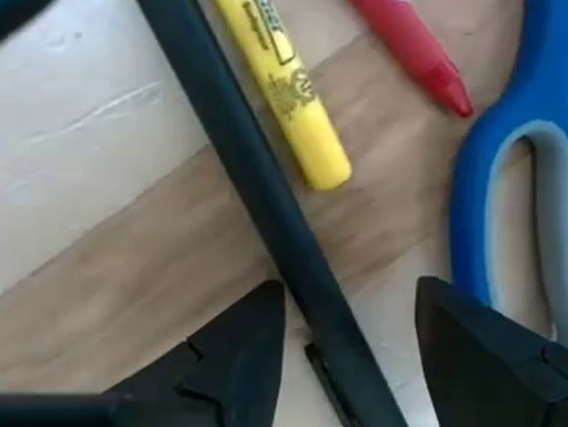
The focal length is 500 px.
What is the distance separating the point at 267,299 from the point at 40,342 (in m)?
0.048

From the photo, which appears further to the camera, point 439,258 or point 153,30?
point 439,258

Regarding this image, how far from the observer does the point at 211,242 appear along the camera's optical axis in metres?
0.105

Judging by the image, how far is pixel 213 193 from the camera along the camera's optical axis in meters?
0.103

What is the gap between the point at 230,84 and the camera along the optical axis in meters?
0.096

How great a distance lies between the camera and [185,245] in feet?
0.342

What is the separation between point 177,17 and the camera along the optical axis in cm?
9.2

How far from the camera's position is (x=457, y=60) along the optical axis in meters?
0.108

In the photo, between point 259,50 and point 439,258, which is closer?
point 259,50

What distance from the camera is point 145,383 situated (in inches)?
2.48

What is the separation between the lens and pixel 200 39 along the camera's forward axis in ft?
0.307

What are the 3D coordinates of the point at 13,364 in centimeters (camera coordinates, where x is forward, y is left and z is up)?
(10.2, 5.4, -3.0)

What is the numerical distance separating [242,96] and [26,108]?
40mm

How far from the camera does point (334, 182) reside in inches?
3.99

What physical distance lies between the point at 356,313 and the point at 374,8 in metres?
0.066

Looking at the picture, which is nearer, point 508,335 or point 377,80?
point 508,335

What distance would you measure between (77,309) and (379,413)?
0.230 feet

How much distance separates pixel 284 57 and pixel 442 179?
4.6 cm

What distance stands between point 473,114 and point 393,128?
19 mm

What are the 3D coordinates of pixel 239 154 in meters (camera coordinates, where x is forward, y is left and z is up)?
(0.099, 0.009, 0.011)

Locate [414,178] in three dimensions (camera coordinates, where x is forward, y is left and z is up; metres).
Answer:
(0.111, -0.030, 0.008)
